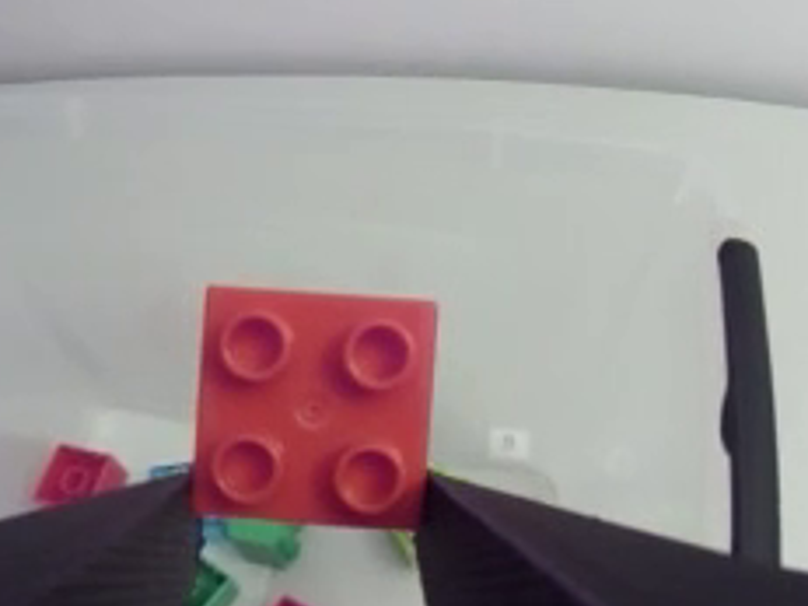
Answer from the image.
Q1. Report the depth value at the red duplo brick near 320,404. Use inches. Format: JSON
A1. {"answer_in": 4.0}

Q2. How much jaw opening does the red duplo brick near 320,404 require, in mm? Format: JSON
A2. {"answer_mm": 31}

